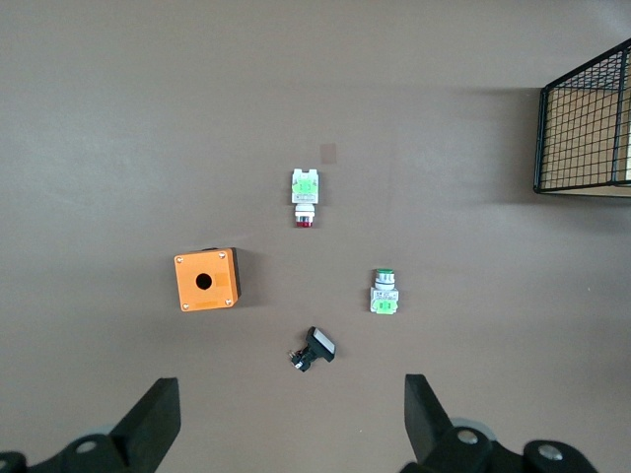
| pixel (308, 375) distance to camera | 58.9 cm |
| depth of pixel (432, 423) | 11.5 cm |
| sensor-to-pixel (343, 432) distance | 59.7 cm |
